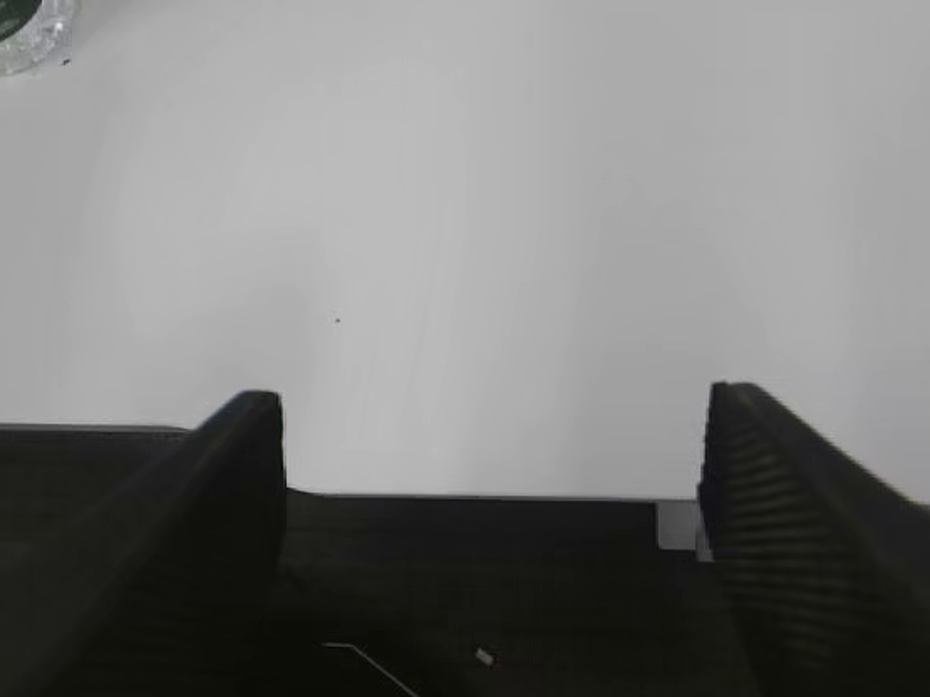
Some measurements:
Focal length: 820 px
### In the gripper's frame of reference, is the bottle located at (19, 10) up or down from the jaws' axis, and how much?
3.2 cm up

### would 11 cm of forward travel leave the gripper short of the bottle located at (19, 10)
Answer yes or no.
yes

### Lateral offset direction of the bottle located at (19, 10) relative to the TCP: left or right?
left

